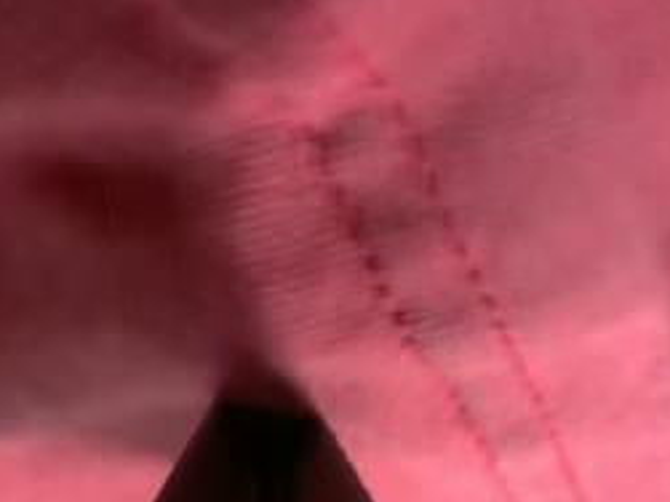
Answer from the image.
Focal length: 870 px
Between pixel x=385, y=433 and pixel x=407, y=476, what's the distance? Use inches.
0.3 in or so.

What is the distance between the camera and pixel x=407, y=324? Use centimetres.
I'd estimate 8.6 cm.

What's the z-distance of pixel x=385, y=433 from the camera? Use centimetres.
9.3 cm, roughly.

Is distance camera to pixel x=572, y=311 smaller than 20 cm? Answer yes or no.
yes

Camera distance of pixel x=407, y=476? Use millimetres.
Its depth is about 98 mm.

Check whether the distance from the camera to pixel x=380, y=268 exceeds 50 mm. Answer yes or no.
yes

